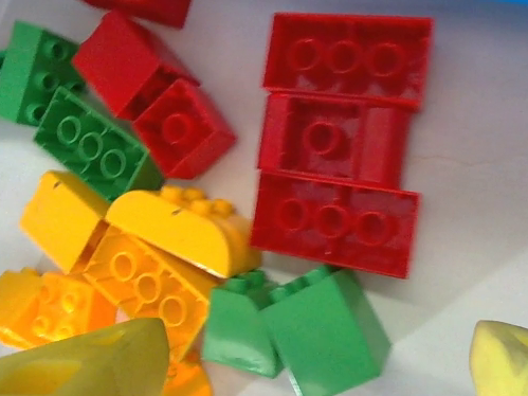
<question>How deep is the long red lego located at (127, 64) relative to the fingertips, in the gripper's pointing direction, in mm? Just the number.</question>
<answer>114</answer>
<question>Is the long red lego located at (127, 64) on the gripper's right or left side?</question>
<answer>left</answer>
